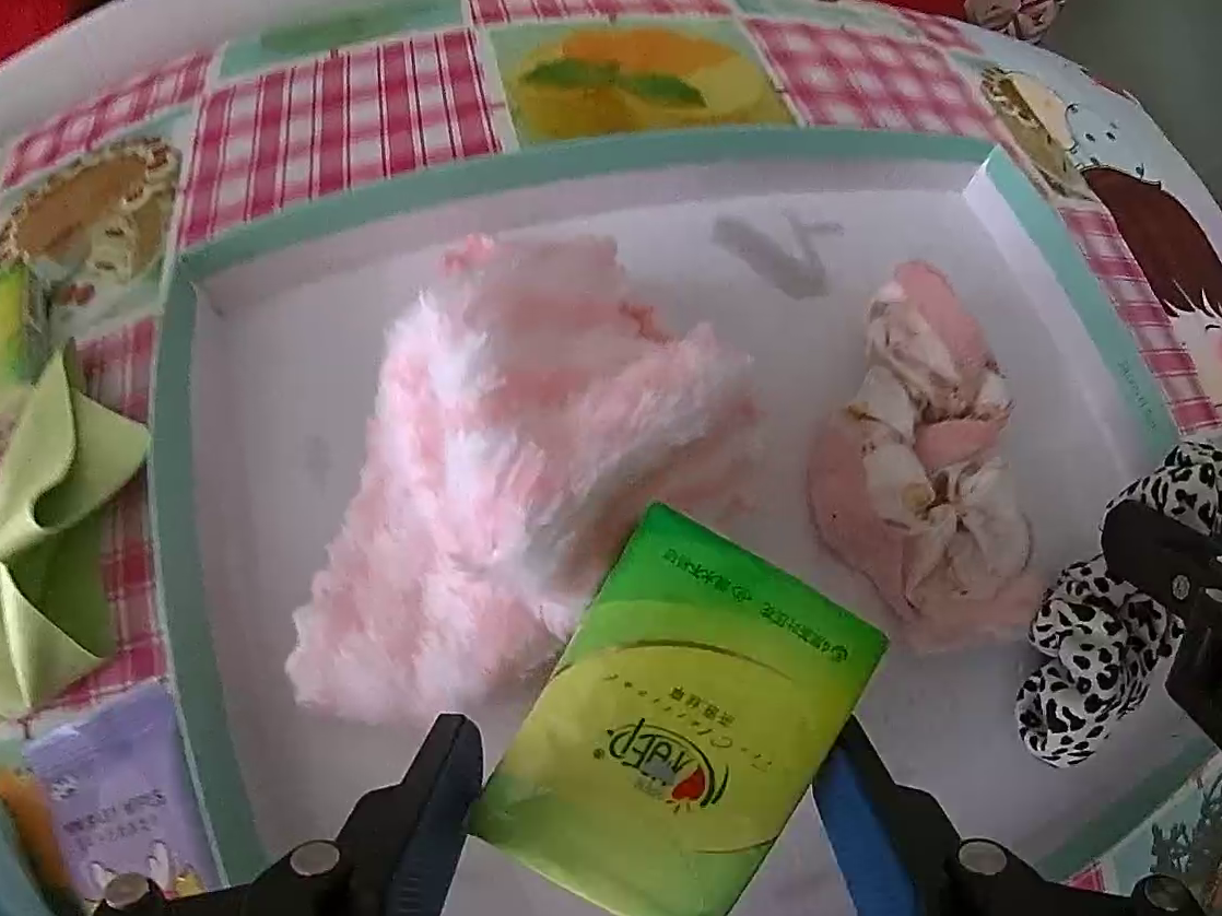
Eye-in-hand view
Imagine someone sliding the cloth at (1103, 636) over to the green packet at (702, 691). Right or left, in the image?
(a) left (b) right
(a)
Does the width of the green packet exceed 2 cm?
(a) Yes (b) No
(a)
